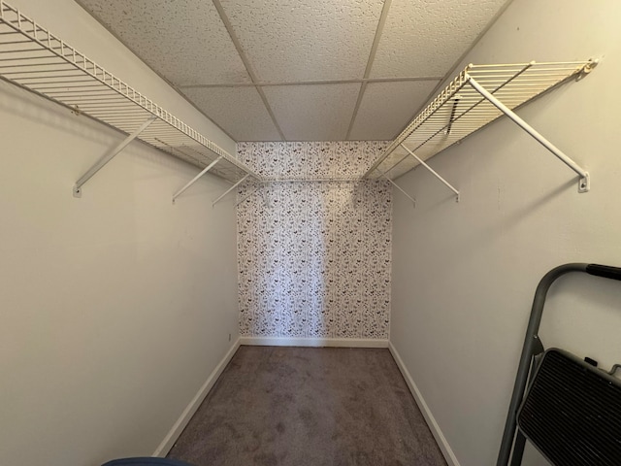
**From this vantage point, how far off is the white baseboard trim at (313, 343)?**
around 2.50m

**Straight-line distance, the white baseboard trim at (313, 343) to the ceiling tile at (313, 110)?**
around 1.82m

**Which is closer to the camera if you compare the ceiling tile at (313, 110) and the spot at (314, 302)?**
the ceiling tile at (313, 110)

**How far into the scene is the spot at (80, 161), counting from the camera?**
around 1.05m

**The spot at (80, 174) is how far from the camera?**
around 1.06m

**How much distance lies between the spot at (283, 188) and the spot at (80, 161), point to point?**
around 1.51m

